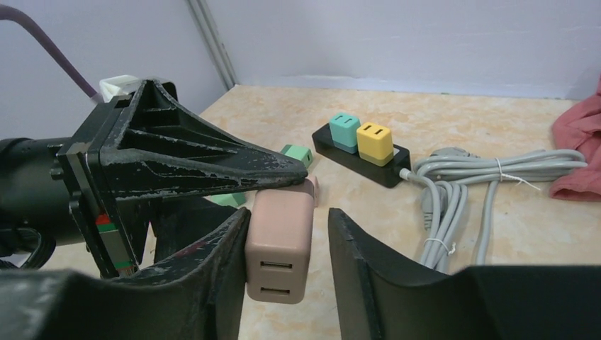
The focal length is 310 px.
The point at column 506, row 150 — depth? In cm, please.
The point at column 506, row 150 has a depth from the camera of 40.6 centimetres.
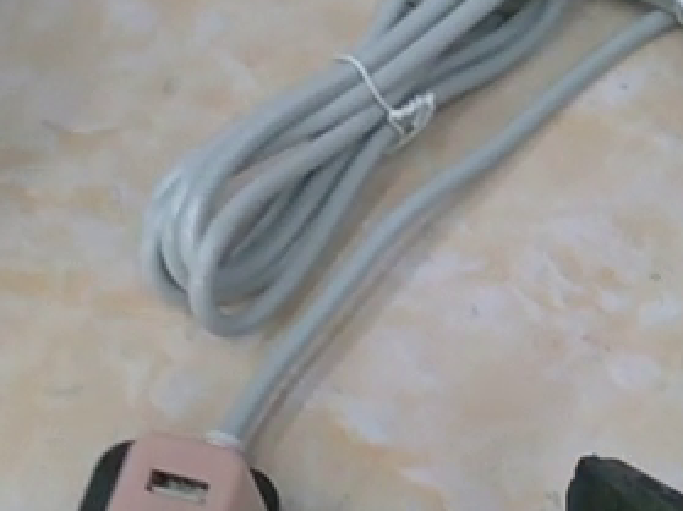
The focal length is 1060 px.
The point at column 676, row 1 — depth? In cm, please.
The point at column 676, row 1 has a depth from the camera of 34.8 centimetres.
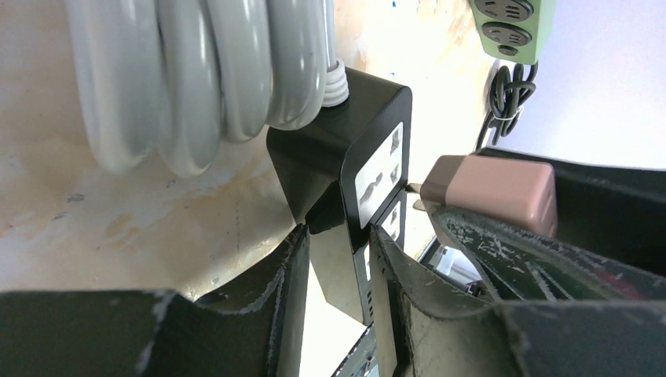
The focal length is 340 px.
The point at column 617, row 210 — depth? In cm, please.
The point at column 617, row 210 has a depth from the camera of 12.6 centimetres.
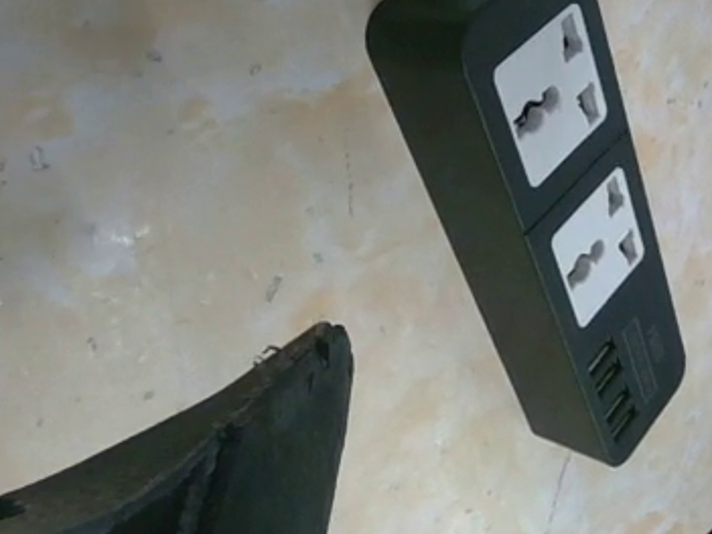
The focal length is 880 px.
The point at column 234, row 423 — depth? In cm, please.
The point at column 234, row 423 has a depth from the camera of 10.3 centimetres.
